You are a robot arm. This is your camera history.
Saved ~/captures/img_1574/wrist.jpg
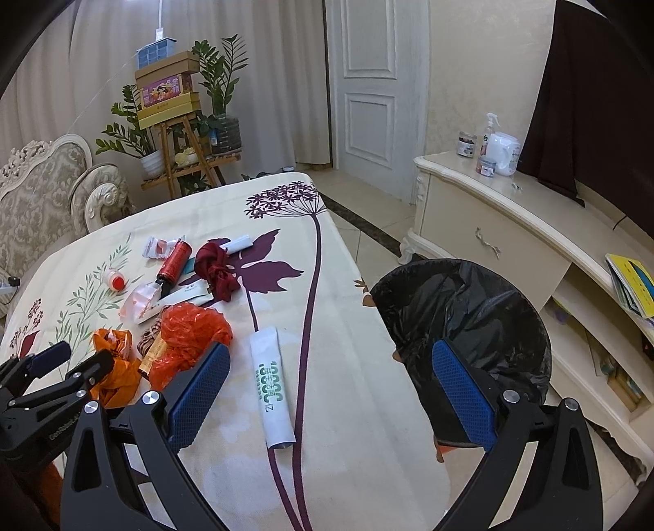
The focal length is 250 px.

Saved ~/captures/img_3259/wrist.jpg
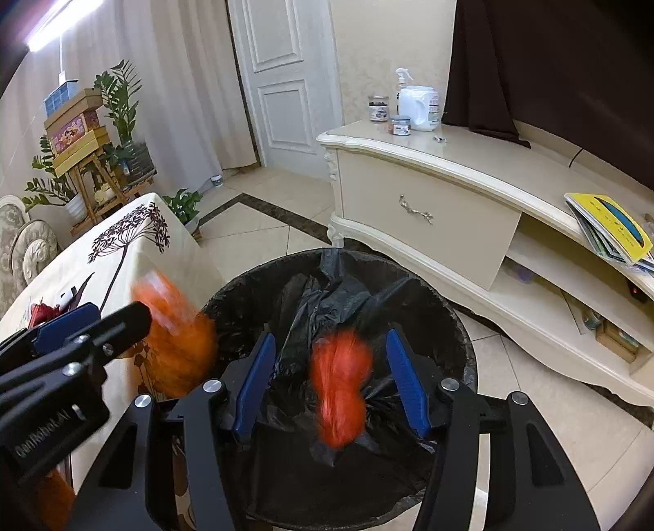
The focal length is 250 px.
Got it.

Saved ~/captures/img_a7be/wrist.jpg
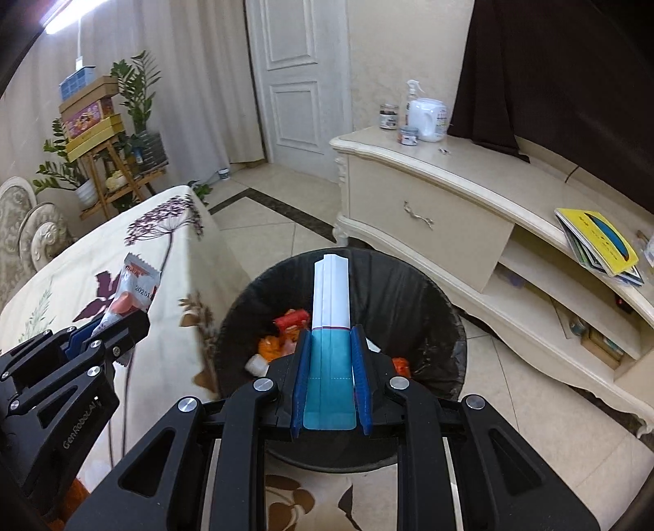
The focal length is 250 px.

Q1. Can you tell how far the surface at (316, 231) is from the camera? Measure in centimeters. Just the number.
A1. 128.2

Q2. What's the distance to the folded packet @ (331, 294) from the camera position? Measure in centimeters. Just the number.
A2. 13.1

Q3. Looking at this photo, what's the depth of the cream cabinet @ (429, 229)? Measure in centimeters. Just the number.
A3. 74.3

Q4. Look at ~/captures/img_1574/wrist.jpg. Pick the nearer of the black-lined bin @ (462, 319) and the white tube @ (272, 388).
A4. white tube

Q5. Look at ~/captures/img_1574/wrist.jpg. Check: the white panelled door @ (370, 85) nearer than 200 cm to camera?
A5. Yes

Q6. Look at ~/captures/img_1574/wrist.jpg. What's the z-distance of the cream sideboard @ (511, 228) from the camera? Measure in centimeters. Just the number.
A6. 61.6

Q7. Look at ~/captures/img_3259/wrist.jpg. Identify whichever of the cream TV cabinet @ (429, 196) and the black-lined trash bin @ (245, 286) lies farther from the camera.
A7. cream TV cabinet

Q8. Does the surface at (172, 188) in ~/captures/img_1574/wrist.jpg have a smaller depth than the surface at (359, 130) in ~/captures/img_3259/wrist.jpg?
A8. No

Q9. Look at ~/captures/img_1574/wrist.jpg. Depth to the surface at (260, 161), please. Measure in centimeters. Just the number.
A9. 180.3

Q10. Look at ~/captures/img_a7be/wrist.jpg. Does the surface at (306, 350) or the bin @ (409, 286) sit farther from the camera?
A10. bin @ (409, 286)

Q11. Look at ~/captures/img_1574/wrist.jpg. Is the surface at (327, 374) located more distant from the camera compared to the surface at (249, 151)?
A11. No

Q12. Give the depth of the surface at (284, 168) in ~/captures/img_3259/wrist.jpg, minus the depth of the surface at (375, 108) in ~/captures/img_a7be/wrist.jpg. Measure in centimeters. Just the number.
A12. 70.7

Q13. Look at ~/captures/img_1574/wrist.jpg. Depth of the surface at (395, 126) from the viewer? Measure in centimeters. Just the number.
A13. 138.4

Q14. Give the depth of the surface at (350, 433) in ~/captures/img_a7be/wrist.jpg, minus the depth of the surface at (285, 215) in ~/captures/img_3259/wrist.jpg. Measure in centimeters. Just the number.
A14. -114.9

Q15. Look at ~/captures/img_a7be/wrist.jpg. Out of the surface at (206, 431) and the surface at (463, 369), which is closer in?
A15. surface at (206, 431)

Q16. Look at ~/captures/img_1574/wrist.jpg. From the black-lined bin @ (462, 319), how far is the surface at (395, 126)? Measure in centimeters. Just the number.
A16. 148.8

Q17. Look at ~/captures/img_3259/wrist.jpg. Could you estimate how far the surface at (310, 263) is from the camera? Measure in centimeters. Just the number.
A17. 28.0

